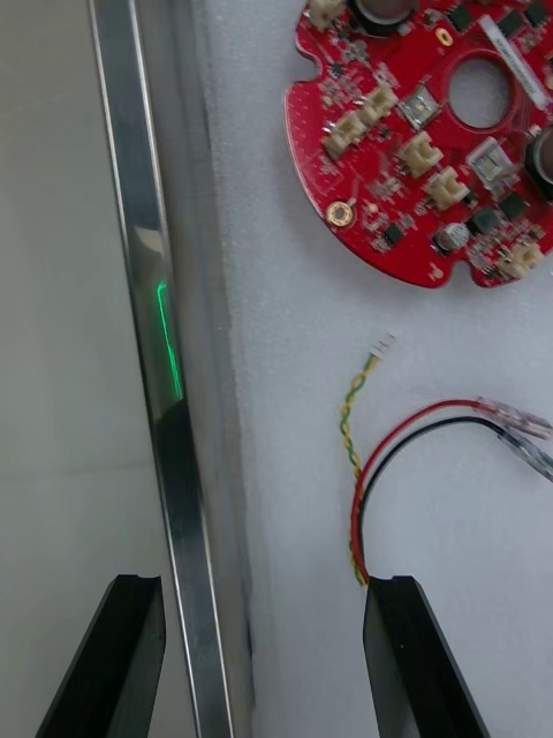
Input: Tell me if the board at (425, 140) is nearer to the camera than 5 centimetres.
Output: Nope
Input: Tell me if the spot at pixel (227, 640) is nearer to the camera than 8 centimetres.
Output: Nope
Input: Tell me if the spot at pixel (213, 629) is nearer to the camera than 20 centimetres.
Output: Yep
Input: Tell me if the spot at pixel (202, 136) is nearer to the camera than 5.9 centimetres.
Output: Nope
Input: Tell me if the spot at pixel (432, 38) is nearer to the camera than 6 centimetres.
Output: Nope
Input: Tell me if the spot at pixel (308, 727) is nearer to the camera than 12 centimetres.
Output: Nope
